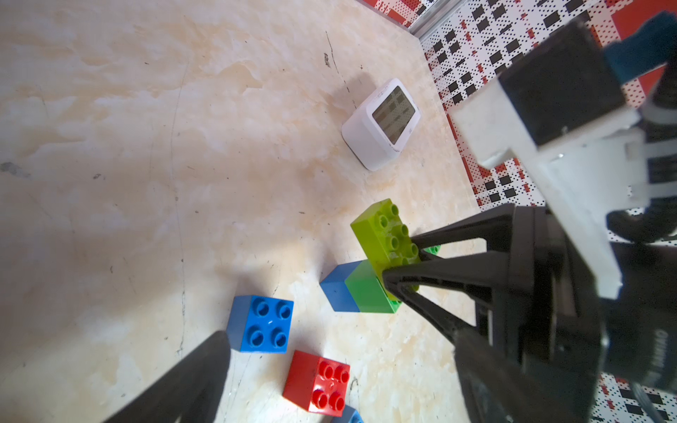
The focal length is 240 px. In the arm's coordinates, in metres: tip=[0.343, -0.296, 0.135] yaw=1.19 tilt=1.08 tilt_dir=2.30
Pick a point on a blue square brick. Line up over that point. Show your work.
Blue square brick: at (261, 324)
Where the gripper would land: (261, 337)
Error right in the picture ≈ 0.001 m
Error up in the picture ≈ 0.007 m
Picture right, in the arm's axes = (cos(yaw), sin(yaw)) = (cos(1.19), sin(1.19)) = (0.372, 0.928)
Picture up, in the arm's axes = (-sin(yaw), cos(yaw)) = (-0.928, 0.372)
Move = error right × picture right + error up × picture up = 0.001 × (0.372, 0.928) + 0.007 × (-0.928, 0.372) = (-0.006, 0.004) m
New position = tip + move = (0.343, -0.296) + (-0.006, 0.004) = (0.337, -0.292) m
Length of the move = √((-0.006)² + 0.004²) = 0.007 m
Lined up before the move (within 0.02 m)? 0.007 < 0.02, so yes
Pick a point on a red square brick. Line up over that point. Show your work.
Red square brick: at (316, 381)
Where the gripper would land: (261, 337)
Error right in the picture ≈ 0.048 m
Error up in the picture ≈ -0.027 m
Picture right, in the arm's axes = (cos(yaw), sin(yaw)) = (cos(1.19), sin(1.19)) = (0.372, 0.928)
Picture up, in the arm's axes = (-sin(yaw), cos(yaw)) = (-0.928, 0.372)
Move = error right × picture right + error up × picture up = 0.048 × (0.372, 0.928) + (-0.027) × (-0.928, 0.372) = (0.043, 0.035) m
New position = tip + move = (0.343, -0.296) + (0.043, 0.035) = (0.386, -0.261) m
Length of the move = √(0.043² + 0.035²) = 0.055 m
Lined up before the move (within 0.02 m)? 0.055 ≥ 0.02, so no
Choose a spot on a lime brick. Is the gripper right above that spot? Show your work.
Lime brick: at (383, 234)
Where the gripper would land: (261, 337)
Error right in the picture ≈ 0.053 m
Error up in the picture ≈ 0.060 m
Picture right, in the arm's axes = (cos(yaw), sin(yaw)) = (cos(1.19), sin(1.19)) = (0.372, 0.928)
Picture up, in the arm's axes = (-sin(yaw), cos(yaw)) = (-0.928, 0.372)
Move = error right × picture right + error up × picture up = 0.053 × (0.372, 0.928) + 0.060 × (-0.928, 0.372) = (-0.036, 0.072) m
New position = tip + move = (0.343, -0.296) + (-0.036, 0.072) = (0.307, -0.224) m
Length of the move = √((-0.036)² + 0.072²) = 0.080 m
Lined up (within 0.02 m)? 0.080 ≥ 0.02, so no
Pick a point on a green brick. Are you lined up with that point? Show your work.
Green brick: at (367, 294)
Where the gripper would land: (261, 337)
Error right in the picture ≈ 0.079 m
Error up in the picture ≈ 0.028 m
Picture right, in the arm's axes = (cos(yaw), sin(yaw)) = (cos(1.19), sin(1.19)) = (0.372, 0.928)
Picture up, in the arm's axes = (-sin(yaw), cos(yaw)) = (-0.928, 0.372)
Move = error right × picture right + error up × picture up = 0.079 × (0.372, 0.928) + 0.028 × (-0.928, 0.372) = (0.003, 0.084) m
New position = tip + move = (0.343, -0.296) + (0.003, 0.084) = (0.346, -0.212) m
Length of the move = √(0.003² + 0.084²) = 0.084 m
Lined up (within 0.02 m)? 0.084 ≥ 0.02, so no
